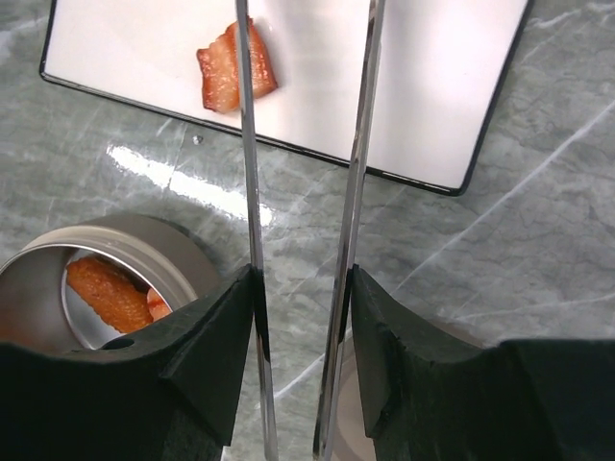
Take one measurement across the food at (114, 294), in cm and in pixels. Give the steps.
True size ≈ 2.8 cm
Edge pixels: (100, 316), (127, 276)
Size in pixels = sqrt((127 - 100)^2 + (316 - 276)^2) = 48 px
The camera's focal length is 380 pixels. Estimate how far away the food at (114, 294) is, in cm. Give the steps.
Distance = focal length * true size / size in pixels = 380 * 2.8 / 48 = 22.2 cm
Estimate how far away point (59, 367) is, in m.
0.042
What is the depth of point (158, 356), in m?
0.064
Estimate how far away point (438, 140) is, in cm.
17.2
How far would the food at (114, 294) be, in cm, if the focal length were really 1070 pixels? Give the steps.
Distance = focal length * true size / size in pixels = 1070 * 2.8 / 48 = 62.4 cm
